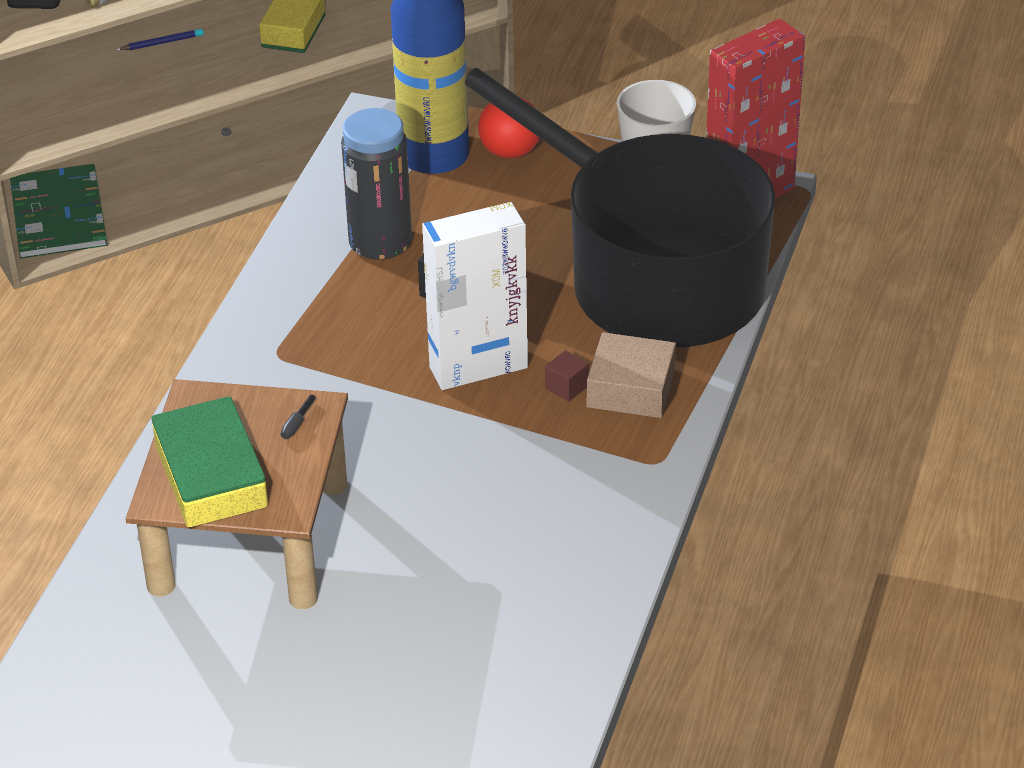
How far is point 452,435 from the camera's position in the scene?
8.082ft

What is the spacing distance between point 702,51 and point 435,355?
162.2 cm

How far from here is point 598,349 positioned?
2496 millimetres

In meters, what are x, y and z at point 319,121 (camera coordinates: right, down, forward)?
(-0.287, -0.392, 3.868)

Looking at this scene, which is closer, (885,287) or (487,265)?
(487,265)

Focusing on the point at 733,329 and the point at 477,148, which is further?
the point at 477,148

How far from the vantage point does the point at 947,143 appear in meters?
3.82

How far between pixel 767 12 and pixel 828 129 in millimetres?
316

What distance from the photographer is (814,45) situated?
157.80 inches

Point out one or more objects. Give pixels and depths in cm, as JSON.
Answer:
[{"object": "jar", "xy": [376, 183], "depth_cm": 258.6}, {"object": "box", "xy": [631, 375], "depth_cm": 246.8}]

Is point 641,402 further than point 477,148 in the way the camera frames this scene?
No

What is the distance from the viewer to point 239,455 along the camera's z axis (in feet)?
7.37

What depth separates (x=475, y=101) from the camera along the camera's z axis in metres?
3.90

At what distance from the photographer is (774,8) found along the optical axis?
4.08m

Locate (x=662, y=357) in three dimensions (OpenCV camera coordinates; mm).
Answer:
(144, -25, 2486)

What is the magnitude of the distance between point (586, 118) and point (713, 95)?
1269 millimetres

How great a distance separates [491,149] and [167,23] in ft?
3.67

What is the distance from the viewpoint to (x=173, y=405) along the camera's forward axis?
7.706ft
